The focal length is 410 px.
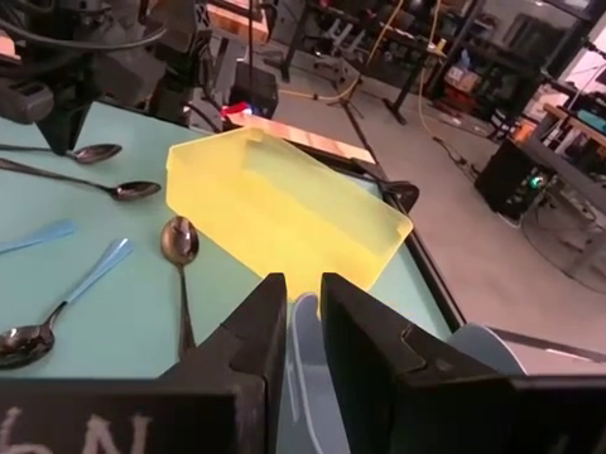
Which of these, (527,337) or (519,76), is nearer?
(527,337)

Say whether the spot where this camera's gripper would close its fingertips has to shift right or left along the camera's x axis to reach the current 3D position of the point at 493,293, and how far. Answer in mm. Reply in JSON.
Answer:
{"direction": "right", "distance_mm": 1040}

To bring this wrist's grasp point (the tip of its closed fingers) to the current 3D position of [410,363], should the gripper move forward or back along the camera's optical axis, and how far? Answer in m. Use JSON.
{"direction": "back", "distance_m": 0.045}

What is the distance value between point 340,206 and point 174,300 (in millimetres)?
262

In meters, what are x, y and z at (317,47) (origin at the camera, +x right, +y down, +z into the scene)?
(0.155, -2.014, 4.602)

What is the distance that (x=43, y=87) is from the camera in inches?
11.83

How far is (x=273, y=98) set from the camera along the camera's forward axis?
6.600 feet

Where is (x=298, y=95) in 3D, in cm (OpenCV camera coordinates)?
(-4.8, -122.4, 381.2)

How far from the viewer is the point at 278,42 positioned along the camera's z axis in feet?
14.667

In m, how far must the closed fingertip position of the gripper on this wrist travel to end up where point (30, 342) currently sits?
0.249

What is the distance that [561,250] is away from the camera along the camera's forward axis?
321.7 cm

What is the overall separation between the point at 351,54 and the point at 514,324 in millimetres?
3423

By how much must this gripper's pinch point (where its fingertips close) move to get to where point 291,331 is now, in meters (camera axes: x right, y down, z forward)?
(-0.011, 0.054, 0.174)

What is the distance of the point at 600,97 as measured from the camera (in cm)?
343.2

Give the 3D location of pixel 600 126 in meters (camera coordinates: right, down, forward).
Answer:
(2.180, -0.739, 3.158)

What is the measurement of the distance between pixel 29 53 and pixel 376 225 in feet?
1.318

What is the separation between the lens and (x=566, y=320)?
2400 mm

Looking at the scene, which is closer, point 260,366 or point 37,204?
point 260,366

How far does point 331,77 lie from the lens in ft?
15.067

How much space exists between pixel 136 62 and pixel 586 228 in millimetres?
3878

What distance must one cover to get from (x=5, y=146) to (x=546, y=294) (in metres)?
2.834

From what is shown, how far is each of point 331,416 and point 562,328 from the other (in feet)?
8.047

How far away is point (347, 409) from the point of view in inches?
3.44

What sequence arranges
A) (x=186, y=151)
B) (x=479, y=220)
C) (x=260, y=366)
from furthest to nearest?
(x=479, y=220)
(x=186, y=151)
(x=260, y=366)

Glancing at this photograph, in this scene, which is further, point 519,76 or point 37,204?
point 519,76

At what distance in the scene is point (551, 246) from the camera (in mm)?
3224

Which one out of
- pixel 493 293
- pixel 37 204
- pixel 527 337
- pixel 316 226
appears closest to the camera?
pixel 37 204
